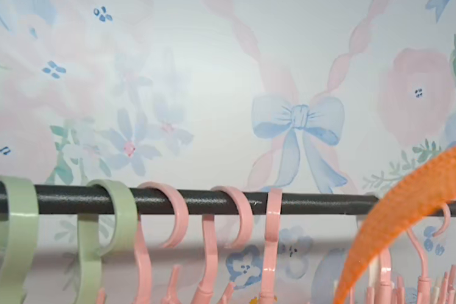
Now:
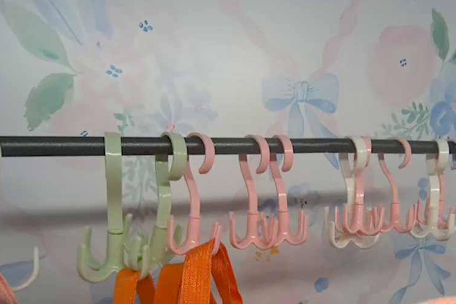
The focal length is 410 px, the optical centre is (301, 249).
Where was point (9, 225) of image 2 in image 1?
out of view
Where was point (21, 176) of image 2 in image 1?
out of view
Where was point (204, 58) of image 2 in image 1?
[180, 64]
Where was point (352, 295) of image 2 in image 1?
out of view
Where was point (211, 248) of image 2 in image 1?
out of view
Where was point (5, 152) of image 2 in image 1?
out of view
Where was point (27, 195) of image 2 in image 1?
out of view
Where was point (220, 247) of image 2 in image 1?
out of view
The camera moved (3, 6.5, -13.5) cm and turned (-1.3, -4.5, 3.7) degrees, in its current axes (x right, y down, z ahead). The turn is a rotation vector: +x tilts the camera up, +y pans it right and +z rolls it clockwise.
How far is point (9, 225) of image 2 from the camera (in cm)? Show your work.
Match in image 1: out of view, so can't triangulate
Depth by eye ≈ 54.4 cm
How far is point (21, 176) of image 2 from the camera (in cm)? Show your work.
Match in image 1: out of view, so can't triangulate
Depth by eye ≈ 54.0 cm
